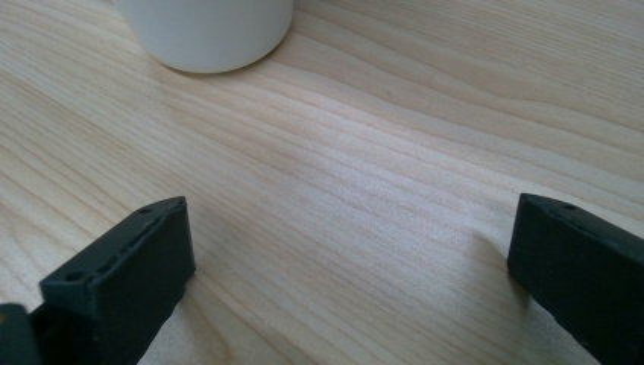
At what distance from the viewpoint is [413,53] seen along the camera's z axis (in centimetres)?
13.7

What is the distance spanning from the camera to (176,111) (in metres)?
0.124

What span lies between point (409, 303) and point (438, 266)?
0.014 metres

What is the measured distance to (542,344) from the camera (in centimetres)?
8.9

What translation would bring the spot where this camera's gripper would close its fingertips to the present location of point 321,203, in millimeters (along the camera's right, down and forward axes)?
(-9, 0, -5)

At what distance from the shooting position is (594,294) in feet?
0.205

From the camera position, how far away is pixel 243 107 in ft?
0.408

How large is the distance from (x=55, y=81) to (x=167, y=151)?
6.1cm

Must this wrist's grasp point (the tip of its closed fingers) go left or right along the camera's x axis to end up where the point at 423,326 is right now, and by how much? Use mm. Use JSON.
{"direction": "right", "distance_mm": 19}

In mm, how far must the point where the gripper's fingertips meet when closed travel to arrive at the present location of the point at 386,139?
27

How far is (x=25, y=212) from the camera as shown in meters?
0.106

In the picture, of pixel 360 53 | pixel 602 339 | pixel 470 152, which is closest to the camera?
pixel 602 339

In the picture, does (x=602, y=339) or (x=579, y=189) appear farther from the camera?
(x=579, y=189)

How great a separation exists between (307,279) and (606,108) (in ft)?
0.422

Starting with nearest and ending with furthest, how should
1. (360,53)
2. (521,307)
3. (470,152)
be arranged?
1. (521,307)
2. (470,152)
3. (360,53)

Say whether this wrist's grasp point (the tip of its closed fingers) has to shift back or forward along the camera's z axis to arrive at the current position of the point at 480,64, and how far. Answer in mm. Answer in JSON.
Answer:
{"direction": "forward", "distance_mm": 22}

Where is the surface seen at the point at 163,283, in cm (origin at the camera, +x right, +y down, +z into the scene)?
(-3.3, 2.1, 6.9)

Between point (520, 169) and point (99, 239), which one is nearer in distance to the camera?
point (99, 239)

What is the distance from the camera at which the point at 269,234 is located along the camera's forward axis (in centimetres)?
10.2

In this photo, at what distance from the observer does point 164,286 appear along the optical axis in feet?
0.229

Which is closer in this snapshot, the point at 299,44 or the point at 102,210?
the point at 102,210

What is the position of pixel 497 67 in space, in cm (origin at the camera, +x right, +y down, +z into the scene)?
(7.2, -4.7, 13.4)

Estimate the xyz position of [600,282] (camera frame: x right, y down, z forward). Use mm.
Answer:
(52, 19, 61)

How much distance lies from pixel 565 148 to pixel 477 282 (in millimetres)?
62

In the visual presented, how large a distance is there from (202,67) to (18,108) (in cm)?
7.1

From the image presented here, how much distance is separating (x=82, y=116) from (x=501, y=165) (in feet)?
0.503

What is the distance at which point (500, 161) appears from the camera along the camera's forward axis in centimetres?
11.4
